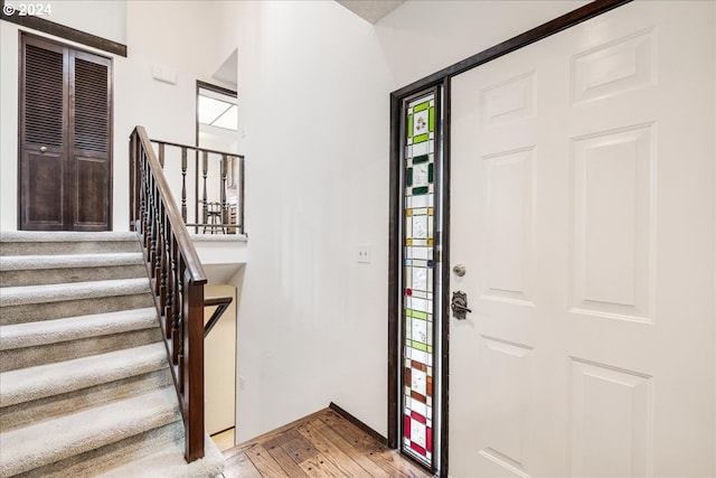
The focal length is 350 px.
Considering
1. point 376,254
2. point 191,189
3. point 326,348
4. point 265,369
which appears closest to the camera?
point 376,254

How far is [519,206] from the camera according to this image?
1.39 meters

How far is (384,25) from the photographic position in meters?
1.93

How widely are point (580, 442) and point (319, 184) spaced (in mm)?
1952

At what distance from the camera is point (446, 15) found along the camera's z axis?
64.3 inches

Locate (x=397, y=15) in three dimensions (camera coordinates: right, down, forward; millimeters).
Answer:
(211, -1189, 1855)

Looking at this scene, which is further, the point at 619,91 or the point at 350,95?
the point at 350,95

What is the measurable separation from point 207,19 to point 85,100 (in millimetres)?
1752

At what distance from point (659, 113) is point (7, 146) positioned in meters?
4.72

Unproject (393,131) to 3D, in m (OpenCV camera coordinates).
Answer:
(0.19, -0.57, 1.86)

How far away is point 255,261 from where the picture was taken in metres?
3.33

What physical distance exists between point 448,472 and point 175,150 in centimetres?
413

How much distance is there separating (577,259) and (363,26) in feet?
5.74

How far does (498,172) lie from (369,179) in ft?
2.57

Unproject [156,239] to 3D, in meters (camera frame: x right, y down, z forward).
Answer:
(-1.27, 0.00, 2.20)

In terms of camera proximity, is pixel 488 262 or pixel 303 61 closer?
pixel 488 262

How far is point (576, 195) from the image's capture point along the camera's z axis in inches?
48.7

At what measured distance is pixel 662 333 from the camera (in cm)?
106

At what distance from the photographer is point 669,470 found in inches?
41.5

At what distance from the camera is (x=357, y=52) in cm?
212

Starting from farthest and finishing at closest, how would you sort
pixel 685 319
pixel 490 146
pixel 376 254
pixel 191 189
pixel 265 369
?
pixel 191 189 > pixel 265 369 > pixel 376 254 > pixel 490 146 > pixel 685 319

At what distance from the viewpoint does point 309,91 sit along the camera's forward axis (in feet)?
8.41

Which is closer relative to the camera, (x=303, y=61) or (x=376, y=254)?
(x=376, y=254)
